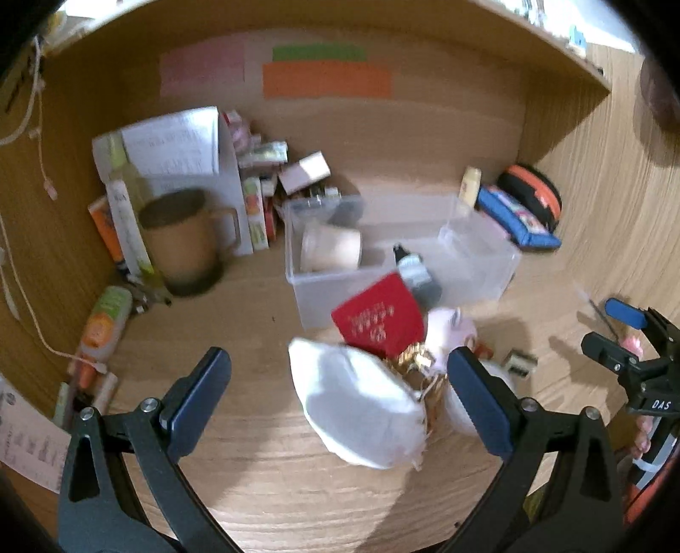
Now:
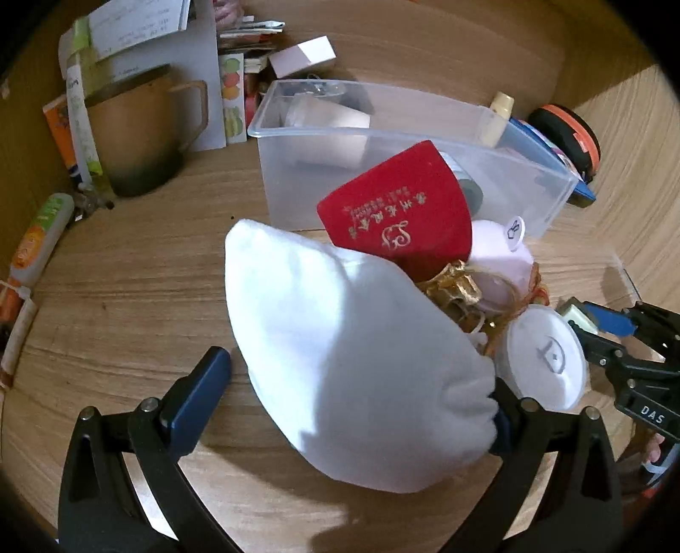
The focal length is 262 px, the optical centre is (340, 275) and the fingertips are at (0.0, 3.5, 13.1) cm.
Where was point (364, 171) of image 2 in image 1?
[358, 292]
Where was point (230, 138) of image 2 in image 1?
[256, 245]
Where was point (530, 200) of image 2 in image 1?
[489, 271]
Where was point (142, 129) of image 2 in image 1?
[194, 251]
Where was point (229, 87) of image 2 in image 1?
[251, 207]
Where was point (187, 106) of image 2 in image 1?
[223, 228]
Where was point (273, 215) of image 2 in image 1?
[304, 322]
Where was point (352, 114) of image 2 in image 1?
[347, 234]
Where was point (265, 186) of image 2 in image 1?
[298, 305]
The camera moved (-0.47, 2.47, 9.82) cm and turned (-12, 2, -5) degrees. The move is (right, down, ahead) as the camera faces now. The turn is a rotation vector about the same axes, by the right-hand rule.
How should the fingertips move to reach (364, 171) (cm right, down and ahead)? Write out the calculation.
In image 1: (358, 292)
Lens distortion: too large to triangulate
Estimated depth ≈ 14.0 cm
Right of the camera ≈ 1.4 cm
Down from the camera ≈ -5.9 cm
Offset = (right, down, depth) − fingertips = (1.4, -5.9, 14.0) − (0.0, 3.5, 13.1) = (1.4, -9.4, 0.9) cm
Between the fingers? no
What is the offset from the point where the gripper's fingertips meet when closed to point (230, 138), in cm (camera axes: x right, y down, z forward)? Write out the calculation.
In image 1: (256, 245)
Lens distortion: too large to triangulate
Estimated depth ≈ 25.0 cm
Right of the camera ≈ -12.4 cm
Down from the camera ≈ -15.5 cm
Offset = (right, down, depth) − fingertips = (-12.4, -15.5, 25.0) − (0.0, 3.5, 13.1) = (-12.4, -19.0, 11.9) cm
Between the fingers? no
